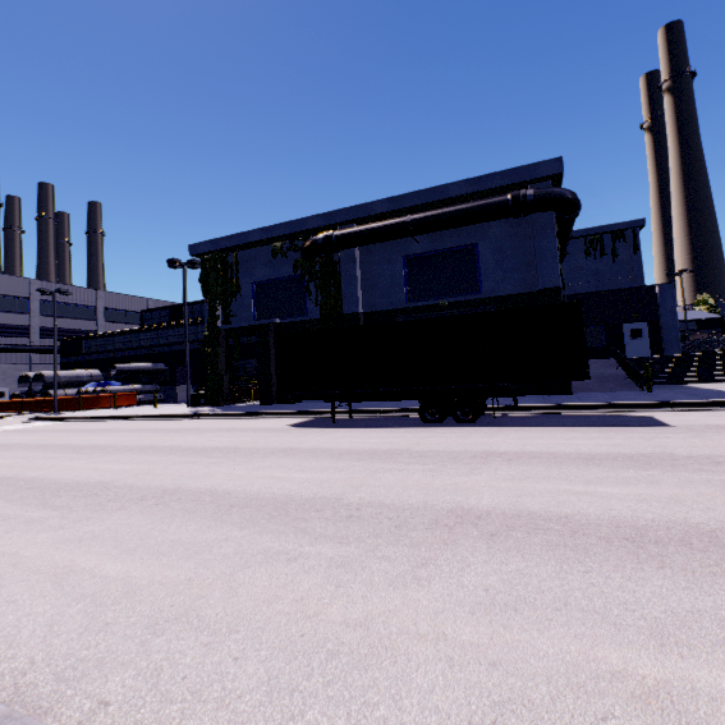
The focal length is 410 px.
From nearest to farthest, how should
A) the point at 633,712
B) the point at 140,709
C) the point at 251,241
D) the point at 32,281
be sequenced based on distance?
1. the point at 633,712
2. the point at 140,709
3. the point at 251,241
4. the point at 32,281

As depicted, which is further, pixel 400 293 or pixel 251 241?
pixel 251 241

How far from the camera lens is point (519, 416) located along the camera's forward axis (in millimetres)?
14456

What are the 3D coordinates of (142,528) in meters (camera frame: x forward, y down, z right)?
(5.41, 2.16, -2.88)

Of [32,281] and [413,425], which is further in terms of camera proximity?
[32,281]

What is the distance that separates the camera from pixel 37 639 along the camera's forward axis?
10.3ft

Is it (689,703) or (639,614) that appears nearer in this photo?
(689,703)

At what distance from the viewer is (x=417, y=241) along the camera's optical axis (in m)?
21.3

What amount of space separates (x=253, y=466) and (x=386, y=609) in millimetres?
6119

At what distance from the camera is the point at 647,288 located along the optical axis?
2944 centimetres

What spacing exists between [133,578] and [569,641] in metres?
3.80

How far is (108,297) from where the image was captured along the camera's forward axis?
5562 cm

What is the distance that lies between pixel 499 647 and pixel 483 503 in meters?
2.94

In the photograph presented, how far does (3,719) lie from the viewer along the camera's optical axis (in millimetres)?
2319

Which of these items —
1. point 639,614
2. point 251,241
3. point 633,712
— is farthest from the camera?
point 251,241

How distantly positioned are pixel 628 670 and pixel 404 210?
2108cm

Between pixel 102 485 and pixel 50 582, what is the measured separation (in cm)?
436

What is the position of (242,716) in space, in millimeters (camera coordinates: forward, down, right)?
(2348, 1954, -668)

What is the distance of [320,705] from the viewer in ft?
7.88

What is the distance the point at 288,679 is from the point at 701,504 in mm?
5244

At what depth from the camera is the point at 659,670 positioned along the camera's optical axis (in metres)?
2.53

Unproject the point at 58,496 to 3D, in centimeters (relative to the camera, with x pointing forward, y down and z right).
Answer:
(727, 236, -540)

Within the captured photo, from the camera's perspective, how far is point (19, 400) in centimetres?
3505
